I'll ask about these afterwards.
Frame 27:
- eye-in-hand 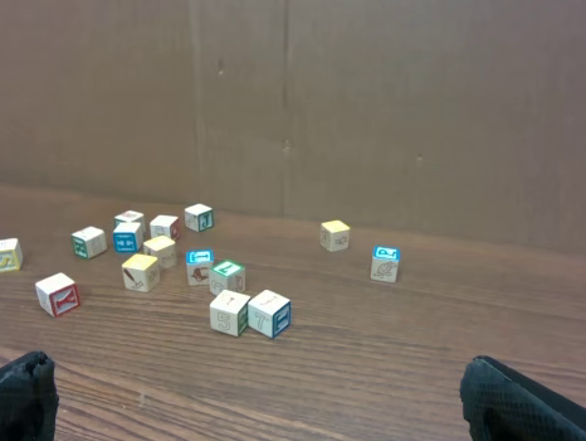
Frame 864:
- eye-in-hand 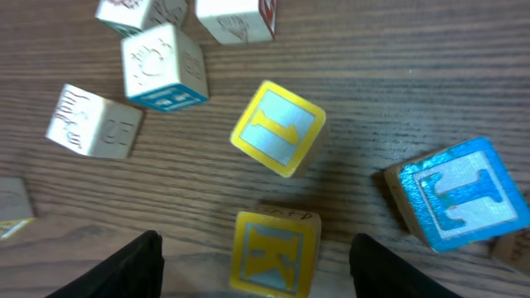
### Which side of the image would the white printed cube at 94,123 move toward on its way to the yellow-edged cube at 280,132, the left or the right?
right

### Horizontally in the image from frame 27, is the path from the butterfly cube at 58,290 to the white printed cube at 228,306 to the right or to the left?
right

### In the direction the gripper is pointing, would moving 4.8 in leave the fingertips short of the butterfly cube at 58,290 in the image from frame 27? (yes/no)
yes

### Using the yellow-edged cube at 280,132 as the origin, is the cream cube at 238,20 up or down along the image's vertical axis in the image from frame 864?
up

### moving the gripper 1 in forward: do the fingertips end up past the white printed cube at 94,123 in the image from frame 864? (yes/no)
no

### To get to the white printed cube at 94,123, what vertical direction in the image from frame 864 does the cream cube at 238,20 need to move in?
down

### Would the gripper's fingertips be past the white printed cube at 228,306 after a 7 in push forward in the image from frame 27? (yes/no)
no

